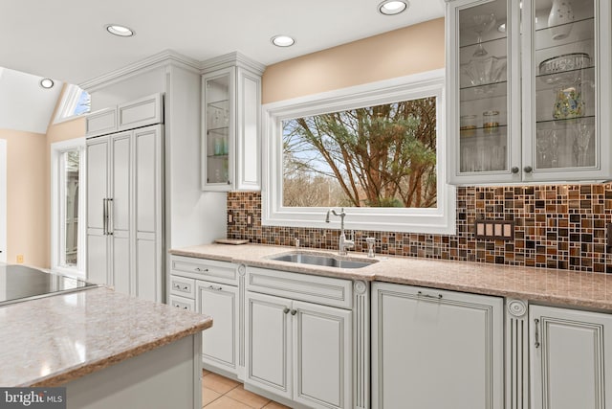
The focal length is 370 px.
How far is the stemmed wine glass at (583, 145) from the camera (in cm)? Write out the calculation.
Endpoints: (583, 118), (581, 166)
True size: about 23.1 cm
Apparent size = sqrt((583 - 581)^2 + (166 - 118)^2) = 48 px
Depth = focal length * true size / apparent size = 370 * 23.1 / 48 = 178.1 cm
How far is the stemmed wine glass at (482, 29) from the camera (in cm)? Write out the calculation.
Endpoints: (484, 14), (482, 57)
True size: about 23.6 cm
Apparent size = sqrt((484 - 482)^2 + (57 - 14)^2) = 43 px
Depth = focal length * true size / apparent size = 370 * 23.6 / 43 = 203.1 cm
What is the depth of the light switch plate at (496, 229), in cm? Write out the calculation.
Endpoints: (474, 229), (513, 229)
True size: about 24.2 cm
Apparent size = 513 - 474 = 39 px
Depth = focal length * true size / apparent size = 370 * 24.2 / 39 = 229.6 cm
